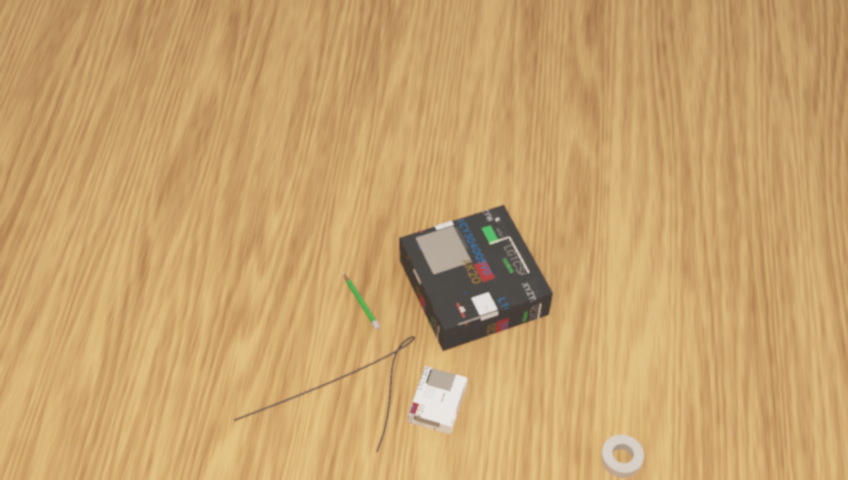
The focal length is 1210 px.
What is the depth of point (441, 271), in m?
1.910
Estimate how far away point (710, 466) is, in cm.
179.1
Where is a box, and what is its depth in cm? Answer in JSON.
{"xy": [474, 277], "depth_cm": 190.4}
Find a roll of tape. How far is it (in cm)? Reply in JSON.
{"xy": [622, 467], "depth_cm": 176.7}
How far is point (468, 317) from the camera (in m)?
1.860
